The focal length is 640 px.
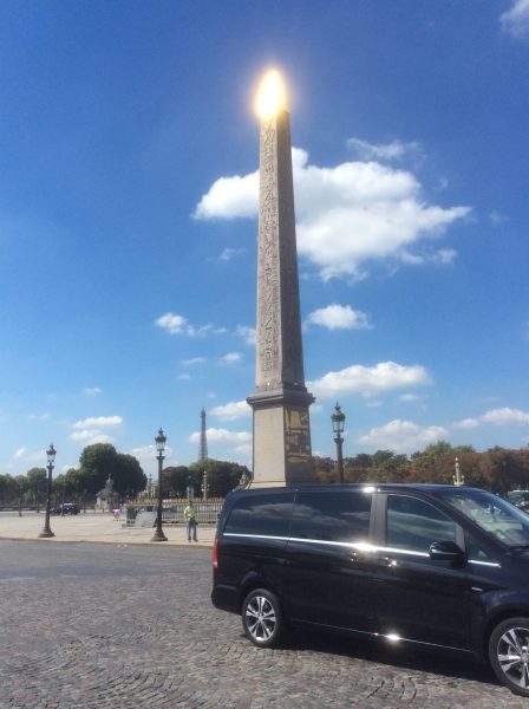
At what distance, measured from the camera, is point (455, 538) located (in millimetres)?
6121

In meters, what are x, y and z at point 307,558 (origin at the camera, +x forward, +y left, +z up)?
(7.18, -0.48, -2.27)

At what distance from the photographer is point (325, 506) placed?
7340 mm

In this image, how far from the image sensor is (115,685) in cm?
610

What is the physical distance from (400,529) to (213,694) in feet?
7.76

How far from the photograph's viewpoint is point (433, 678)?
6062 millimetres

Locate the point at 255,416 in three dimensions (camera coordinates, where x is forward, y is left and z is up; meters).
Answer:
(23.28, 0.32, -2.24)

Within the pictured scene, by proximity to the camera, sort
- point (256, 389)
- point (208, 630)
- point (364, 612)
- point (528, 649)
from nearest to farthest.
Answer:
point (528, 649), point (364, 612), point (208, 630), point (256, 389)

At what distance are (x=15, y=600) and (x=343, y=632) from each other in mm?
7294

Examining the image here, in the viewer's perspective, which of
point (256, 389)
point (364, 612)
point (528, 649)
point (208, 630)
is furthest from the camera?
point (256, 389)

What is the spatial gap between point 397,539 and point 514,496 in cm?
4621

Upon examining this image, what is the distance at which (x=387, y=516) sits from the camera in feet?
21.9

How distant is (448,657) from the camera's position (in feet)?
19.4

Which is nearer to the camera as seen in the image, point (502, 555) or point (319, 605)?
point (502, 555)

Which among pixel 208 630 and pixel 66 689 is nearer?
pixel 66 689

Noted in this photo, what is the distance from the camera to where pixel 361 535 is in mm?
6797

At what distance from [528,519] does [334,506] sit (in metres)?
2.03

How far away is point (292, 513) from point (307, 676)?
1888mm

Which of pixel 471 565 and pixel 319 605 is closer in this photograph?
pixel 471 565

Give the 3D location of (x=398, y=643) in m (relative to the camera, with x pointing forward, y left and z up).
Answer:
(6.24, -1.30, -2.80)

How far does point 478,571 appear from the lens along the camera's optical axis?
5.80 metres

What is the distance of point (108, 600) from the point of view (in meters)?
11.2

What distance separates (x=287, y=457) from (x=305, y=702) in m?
16.8
